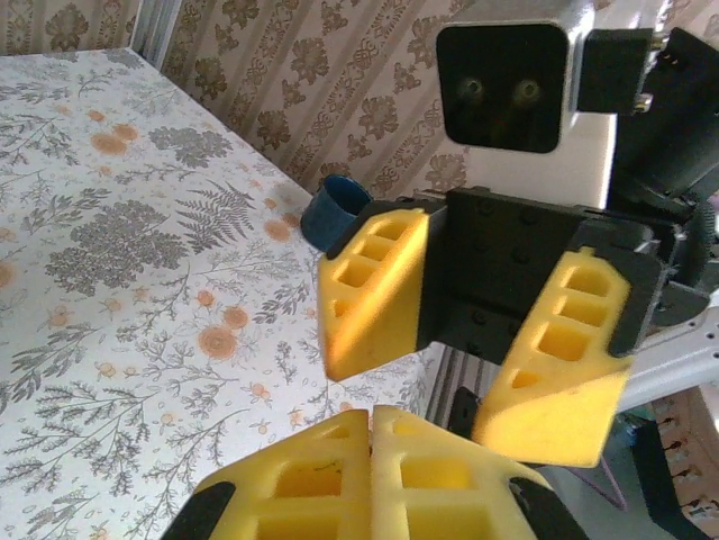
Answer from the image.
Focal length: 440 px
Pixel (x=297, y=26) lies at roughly 67cm from the camera.
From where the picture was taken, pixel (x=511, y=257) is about 16cm away.
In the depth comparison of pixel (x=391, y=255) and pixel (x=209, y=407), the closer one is pixel (x=391, y=255).
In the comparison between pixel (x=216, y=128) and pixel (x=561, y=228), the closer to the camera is pixel (x=561, y=228).
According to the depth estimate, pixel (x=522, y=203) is 15cm from the camera.
